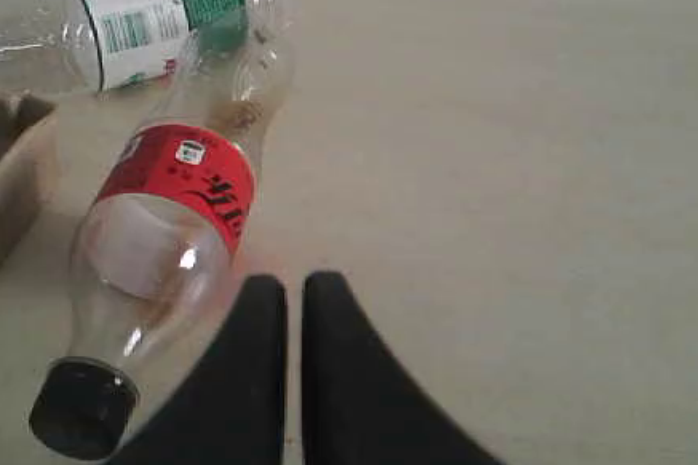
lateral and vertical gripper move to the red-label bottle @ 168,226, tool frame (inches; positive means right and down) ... -1.8, 2.7
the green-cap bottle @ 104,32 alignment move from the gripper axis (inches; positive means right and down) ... -4.0, 1.2
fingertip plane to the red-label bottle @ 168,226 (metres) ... 0.161
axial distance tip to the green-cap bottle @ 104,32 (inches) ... 12.3
